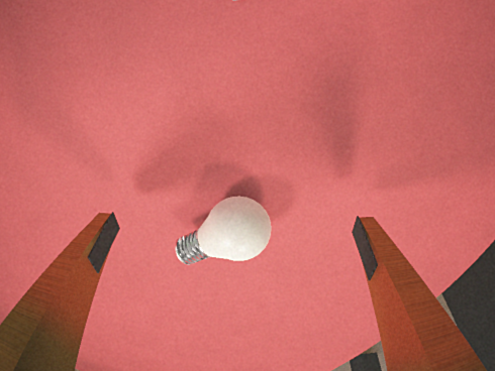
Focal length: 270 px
**What is the lateral distance, with direction, from the gripper tips to the spot at pixel <159, 260> in mm? A rough figure will do.**
Left: 48 millimeters

**How far off are the gripper fingertips from the bulb in mm? A rough figure will do.**
5 millimeters

**How far forward is the spot at pixel <209, 74>, measured from the fingertips along where the gripper points in mm? A rough figure will do.**
19 millimeters

